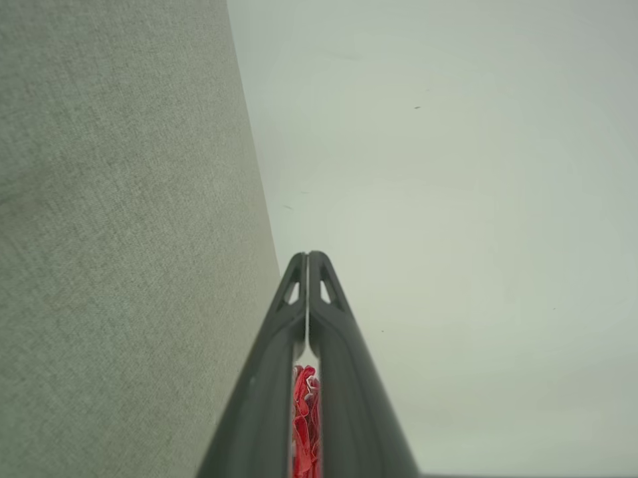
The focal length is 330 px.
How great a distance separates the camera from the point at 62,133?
14.7cm

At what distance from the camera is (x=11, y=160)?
0.410 feet

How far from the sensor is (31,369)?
0.414ft

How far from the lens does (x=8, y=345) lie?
117mm

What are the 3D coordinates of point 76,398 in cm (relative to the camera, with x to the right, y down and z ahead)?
(-12.2, 8.1, 14.7)

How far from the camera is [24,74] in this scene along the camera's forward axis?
5.10 inches

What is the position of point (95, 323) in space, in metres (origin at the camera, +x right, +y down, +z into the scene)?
(-0.118, 0.045, 0.159)

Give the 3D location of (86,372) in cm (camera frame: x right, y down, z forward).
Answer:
(-12.0, 6.9, 15.3)

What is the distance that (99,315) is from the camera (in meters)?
0.162

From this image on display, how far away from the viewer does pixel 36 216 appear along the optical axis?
0.135 metres

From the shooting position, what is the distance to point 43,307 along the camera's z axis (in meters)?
0.133

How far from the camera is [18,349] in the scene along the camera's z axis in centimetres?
12.1
